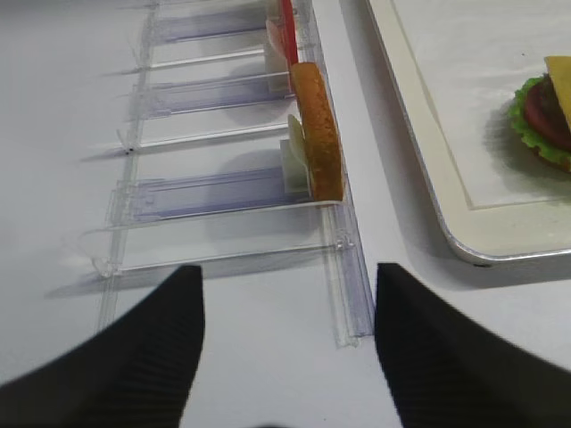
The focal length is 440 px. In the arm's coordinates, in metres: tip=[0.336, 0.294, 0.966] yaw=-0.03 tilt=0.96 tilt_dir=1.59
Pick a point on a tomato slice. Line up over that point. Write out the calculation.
Tomato slice: pixel (542, 112)
Spot straight below the gripper: (308, 396)
Error right in the image ≈ 0.177 m
Error up in the image ≈ 0.178 m
Image right, in the arm's axes = (cos(yaw), sin(yaw)) = (cos(-0.03), sin(-0.03)) = (1.000, -0.030)
Image up, in the arm's axes = (-sin(yaw), cos(yaw)) = (0.030, 1.000)
Move = error right × image right + error up × image up = 0.177 × (1.000, -0.030) + 0.178 × (0.030, 1.000) = (0.182, 0.173) m
New position = tip + move = (0.336, 0.294) + (0.182, 0.173) = (0.518, 0.467) m
Length of the move = √(0.182² + 0.173²) = 0.251 m
Lined up before the move (within 0.02 m)? 0.251 ≥ 0.02, so no
